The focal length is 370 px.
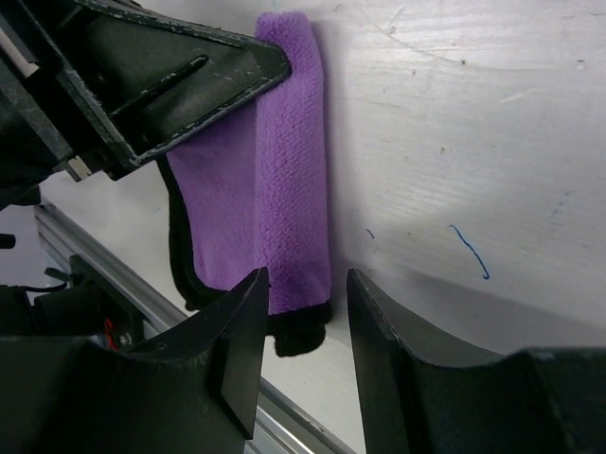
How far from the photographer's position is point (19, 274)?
62.8cm

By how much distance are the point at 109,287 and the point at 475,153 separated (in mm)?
418

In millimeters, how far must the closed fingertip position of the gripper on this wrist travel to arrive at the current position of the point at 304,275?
17

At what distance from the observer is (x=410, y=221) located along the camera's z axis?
0.505 feet

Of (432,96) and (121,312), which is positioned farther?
(121,312)

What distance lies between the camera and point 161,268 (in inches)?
13.25

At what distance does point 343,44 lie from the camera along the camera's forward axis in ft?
0.517

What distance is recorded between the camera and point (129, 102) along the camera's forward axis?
160 millimetres

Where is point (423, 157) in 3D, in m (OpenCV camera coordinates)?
(0.044, -0.029, 0.144)

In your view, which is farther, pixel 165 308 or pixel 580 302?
pixel 165 308

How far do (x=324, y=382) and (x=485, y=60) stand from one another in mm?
177

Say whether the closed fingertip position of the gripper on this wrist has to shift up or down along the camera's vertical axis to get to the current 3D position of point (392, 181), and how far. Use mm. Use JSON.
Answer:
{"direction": "up", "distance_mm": 40}

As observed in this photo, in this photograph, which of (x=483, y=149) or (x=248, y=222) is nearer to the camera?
(x=483, y=149)

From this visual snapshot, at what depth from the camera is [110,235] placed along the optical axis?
41.4 cm

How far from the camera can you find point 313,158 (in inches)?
6.43

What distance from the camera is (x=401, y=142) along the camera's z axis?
149 millimetres

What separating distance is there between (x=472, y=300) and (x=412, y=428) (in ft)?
0.298

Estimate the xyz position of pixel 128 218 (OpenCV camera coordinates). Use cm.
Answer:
(-18.1, -1.4, 36.7)

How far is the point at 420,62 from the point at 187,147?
0.136 metres

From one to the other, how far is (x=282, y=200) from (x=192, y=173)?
84 millimetres

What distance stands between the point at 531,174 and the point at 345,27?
9.5cm

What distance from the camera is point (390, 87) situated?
0.147 meters

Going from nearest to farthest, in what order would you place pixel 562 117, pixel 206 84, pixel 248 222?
pixel 562 117
pixel 206 84
pixel 248 222

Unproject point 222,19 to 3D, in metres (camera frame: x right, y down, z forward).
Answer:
(-0.049, -0.120, 0.207)

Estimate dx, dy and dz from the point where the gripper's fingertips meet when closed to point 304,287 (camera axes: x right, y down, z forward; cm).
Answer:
(-0.1, 0.6, 1.7)

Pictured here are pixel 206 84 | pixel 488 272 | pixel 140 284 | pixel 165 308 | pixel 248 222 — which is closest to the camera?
pixel 488 272

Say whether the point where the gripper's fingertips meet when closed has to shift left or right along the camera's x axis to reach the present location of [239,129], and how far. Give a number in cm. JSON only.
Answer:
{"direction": "left", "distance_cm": 3.5}
